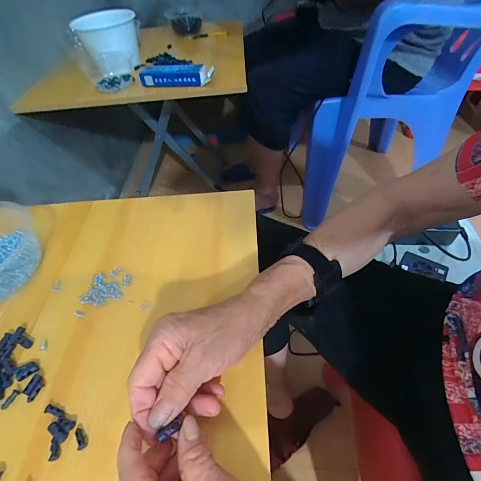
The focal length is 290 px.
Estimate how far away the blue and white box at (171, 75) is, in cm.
66.6
